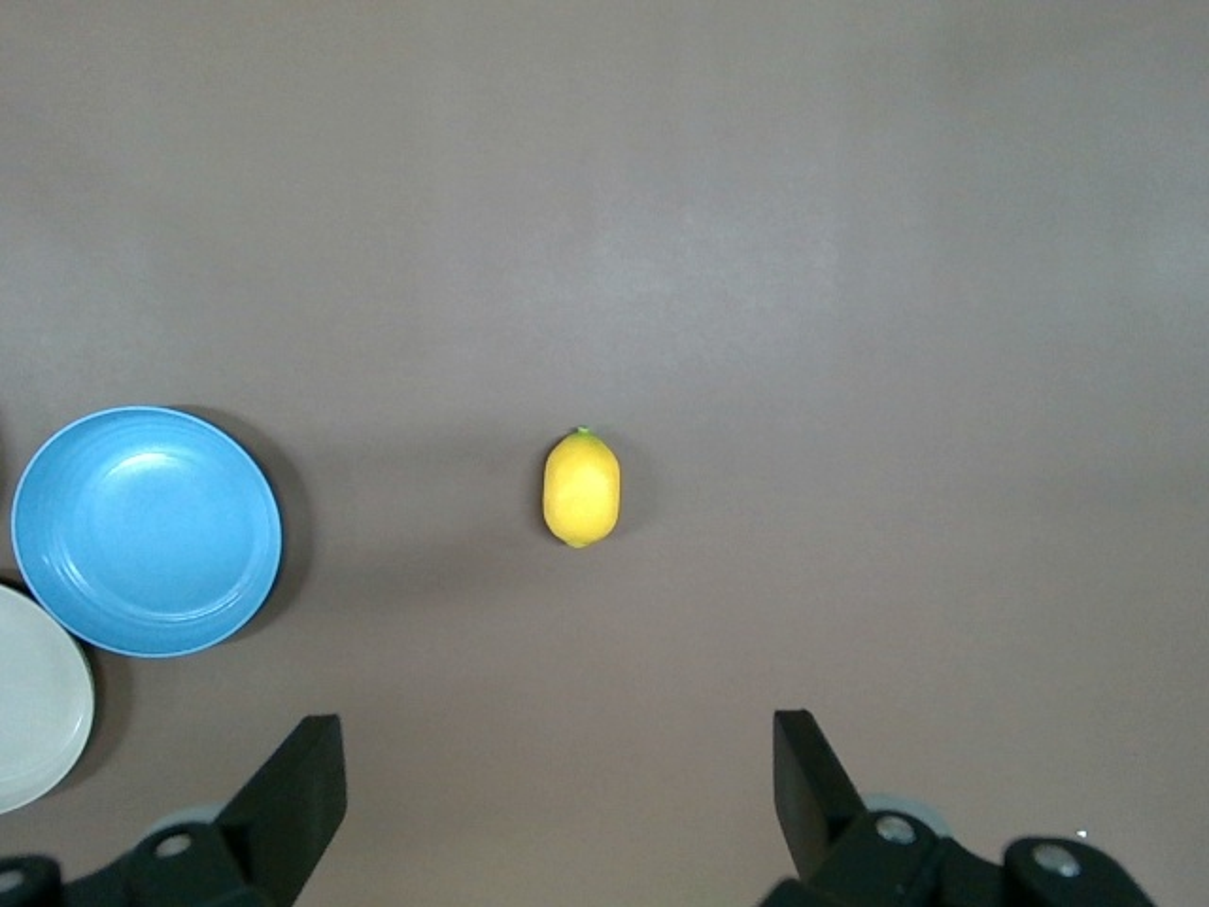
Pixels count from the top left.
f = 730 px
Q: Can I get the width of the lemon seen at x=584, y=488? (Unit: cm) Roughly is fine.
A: Approx. 6cm.
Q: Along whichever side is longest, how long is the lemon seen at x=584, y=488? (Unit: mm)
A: Approx. 91mm.
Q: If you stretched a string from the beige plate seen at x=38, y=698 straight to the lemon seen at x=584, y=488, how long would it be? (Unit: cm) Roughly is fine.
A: Approx. 47cm.
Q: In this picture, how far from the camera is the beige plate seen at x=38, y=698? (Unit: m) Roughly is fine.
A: Approx. 0.58m.
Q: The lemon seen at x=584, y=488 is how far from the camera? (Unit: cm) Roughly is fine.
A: Approx. 54cm.
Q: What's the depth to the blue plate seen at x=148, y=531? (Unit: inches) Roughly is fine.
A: Approx. 22in.
